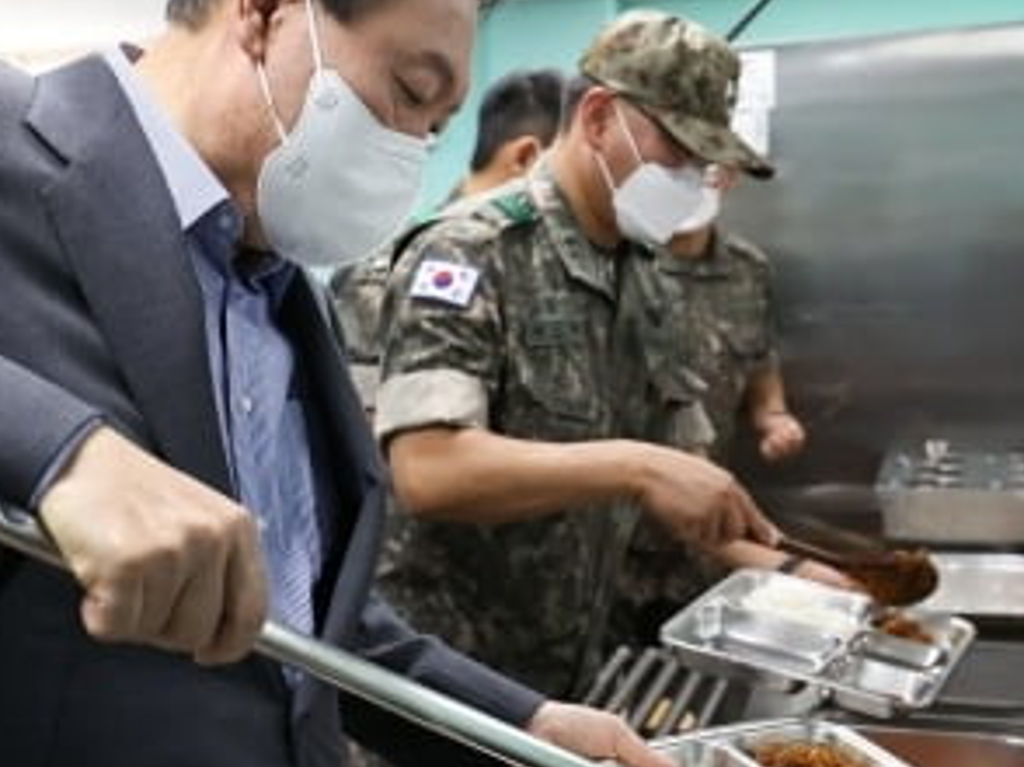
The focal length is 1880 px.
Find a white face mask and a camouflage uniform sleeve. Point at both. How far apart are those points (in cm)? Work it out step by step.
White face mask: pixel (336, 172), depth ≈ 111.8 cm
Camouflage uniform sleeve: pixel (444, 332), depth ≈ 165.4 cm
Difference in the image plane ≈ 9.8 cm
Depth difference = 165.4 - 111.8 = 53.6 cm
Total distance = √(difference in the image plane² + depth difference²) = √(9.8² + 53.6²) = 54.5 cm
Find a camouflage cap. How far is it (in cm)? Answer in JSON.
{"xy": [677, 81], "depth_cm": 176.6}
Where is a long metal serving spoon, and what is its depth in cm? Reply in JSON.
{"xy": [412, 702], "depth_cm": 84.8}
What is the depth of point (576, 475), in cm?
155.2
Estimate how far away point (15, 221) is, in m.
1.00
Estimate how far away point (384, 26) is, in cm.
109.9
